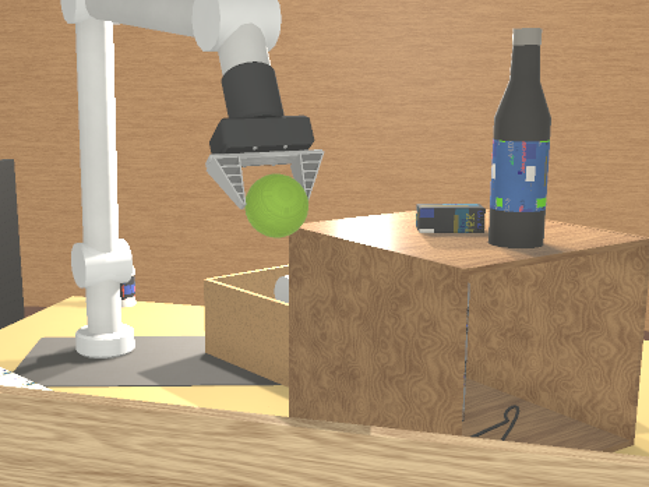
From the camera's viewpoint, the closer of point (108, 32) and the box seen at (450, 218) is the box seen at (450, 218).
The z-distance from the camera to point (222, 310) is 1.41 metres.
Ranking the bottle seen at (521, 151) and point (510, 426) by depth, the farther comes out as point (510, 426).
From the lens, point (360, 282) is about 1.05 metres away.
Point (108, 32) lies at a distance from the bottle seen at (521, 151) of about 0.67 metres.
